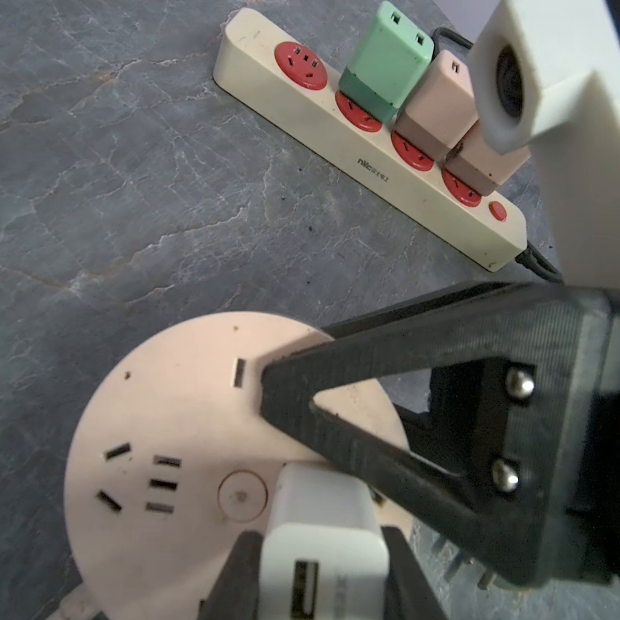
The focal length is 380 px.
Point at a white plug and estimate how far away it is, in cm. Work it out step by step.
Pixel: (325, 552)
Edge pixels: (261, 559), (388, 569)
Span in the image = √((388 - 261)² + (569 - 559)²) = 127 px
Actual span ≈ 2.3 cm
Distance from the camera = focal length · actual span / span in the image = 380 · 2.3 / 127 = 6.9 cm
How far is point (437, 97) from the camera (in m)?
0.234
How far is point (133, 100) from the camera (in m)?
0.212
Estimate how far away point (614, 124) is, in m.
0.087
